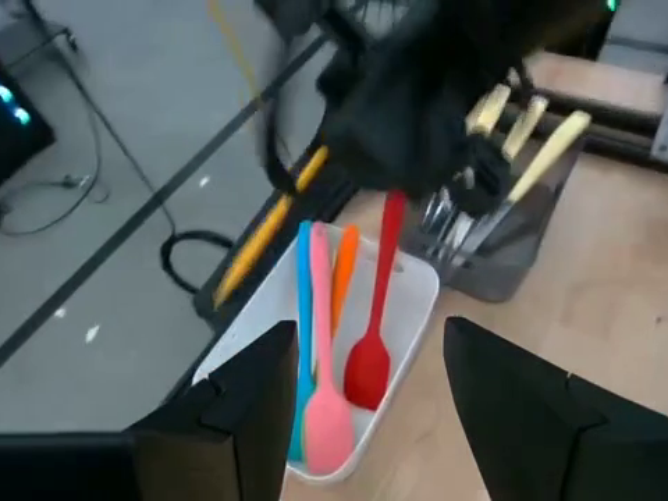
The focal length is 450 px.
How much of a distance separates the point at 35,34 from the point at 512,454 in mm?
3343

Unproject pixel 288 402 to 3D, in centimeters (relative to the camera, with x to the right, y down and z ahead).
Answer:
(-0.9, 3.1, 9.1)

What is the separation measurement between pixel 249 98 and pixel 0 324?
140.8 cm

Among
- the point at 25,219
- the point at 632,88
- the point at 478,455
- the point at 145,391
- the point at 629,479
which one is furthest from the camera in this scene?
the point at 25,219

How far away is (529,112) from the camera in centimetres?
46.3

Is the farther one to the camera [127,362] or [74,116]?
[74,116]

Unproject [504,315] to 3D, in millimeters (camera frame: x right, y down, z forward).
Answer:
(164, 63, 437)

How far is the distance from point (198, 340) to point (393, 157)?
1.332 meters

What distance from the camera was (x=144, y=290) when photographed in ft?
5.108

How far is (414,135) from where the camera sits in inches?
8.03

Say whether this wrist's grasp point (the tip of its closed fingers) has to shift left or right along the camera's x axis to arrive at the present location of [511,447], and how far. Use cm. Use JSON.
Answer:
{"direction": "right", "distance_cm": 2.2}

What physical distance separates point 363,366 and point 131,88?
2465 mm

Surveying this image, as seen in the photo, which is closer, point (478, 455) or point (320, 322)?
point (478, 455)

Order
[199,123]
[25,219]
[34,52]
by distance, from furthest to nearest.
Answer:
1. [34,52]
2. [199,123]
3. [25,219]

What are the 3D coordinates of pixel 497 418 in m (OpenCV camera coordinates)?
(0.029, 0.029, 0.079)

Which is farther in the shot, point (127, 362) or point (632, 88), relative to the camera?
point (127, 362)

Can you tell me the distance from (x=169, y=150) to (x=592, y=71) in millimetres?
1798

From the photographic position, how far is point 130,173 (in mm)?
1945

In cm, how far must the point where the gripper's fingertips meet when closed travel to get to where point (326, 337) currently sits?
27.9

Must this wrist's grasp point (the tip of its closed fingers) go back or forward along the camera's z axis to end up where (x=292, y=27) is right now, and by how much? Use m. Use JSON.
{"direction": "forward", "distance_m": 0.117}

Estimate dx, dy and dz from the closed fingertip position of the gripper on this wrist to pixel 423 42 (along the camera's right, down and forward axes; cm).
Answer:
(3.4, -11.7, 10.2)

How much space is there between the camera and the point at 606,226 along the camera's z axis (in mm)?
479

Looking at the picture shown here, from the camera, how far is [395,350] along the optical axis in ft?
1.337

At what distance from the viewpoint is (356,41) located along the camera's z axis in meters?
0.241

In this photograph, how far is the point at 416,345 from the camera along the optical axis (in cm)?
39.4

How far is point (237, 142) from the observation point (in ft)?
6.523

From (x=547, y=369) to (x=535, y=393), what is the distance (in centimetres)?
1.0
